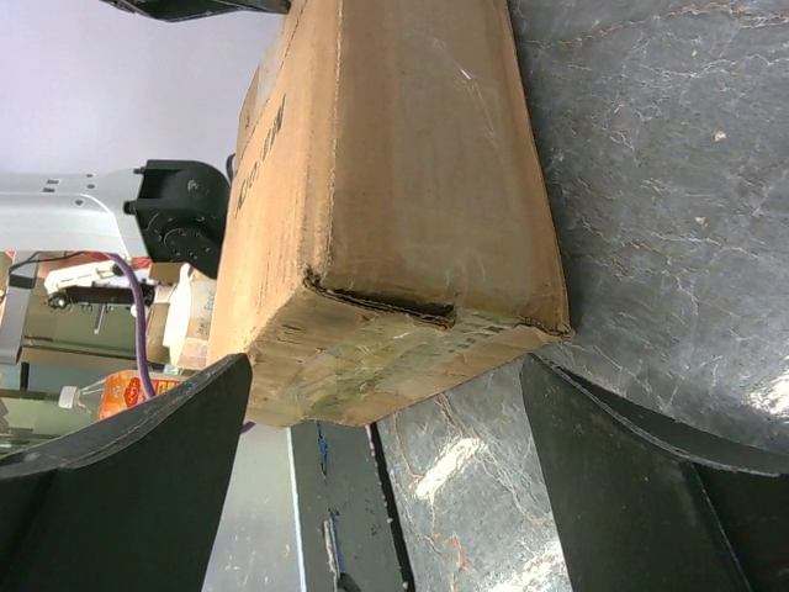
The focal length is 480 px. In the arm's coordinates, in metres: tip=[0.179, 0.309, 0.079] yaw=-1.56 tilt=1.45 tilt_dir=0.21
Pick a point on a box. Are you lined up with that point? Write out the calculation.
Box: at (390, 270)
Going straight down, the gripper lands at: (545, 395)
Offset right in the image: about 0.021 m, ignoring height (the point only appears left of the landing spot because of the viewpoint)
Offset up in the image: about 0.020 m
Image right, in the arm's axes = (cos(yaw), sin(yaw)) = (cos(-1.56), sin(-1.56)) = (0.011, -1.000)
Image up, in the arm's axes = (-sin(yaw), cos(yaw)) = (1.000, 0.011)
Move = offset right * image right + offset up * image up = 0.021 * (0.011, -1.000) + 0.020 * (1.000, 0.011) = (0.020, -0.021) m
New position = tip + move = (0.179, 0.309) + (0.020, -0.021) = (0.199, 0.288) m
Distance to move = sqrt(0.020^2 + (-0.021)^2) = 0.029 m
Lined up (within 0.02 m)? 0.029 >= 0.02, so no
